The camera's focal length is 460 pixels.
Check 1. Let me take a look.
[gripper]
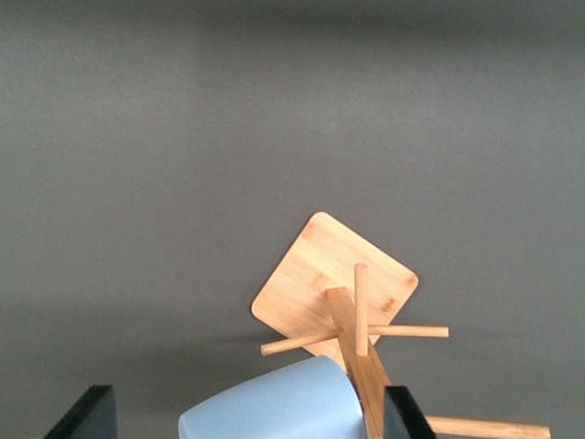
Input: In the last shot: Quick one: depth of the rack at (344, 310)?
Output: Roughly 50 cm.
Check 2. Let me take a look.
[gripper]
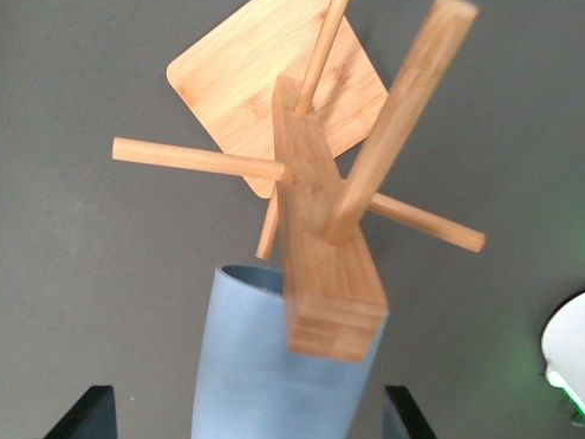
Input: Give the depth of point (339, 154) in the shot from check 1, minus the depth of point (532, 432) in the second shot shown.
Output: -9 cm.
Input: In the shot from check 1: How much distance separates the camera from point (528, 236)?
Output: Roughly 60 cm.
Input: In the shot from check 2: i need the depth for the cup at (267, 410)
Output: Roughly 17 cm.
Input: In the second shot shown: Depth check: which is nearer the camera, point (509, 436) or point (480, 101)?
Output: Point (480, 101).
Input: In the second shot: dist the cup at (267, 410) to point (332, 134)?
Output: Roughly 33 cm.
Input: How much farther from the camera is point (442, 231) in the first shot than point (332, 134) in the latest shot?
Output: 14 cm.
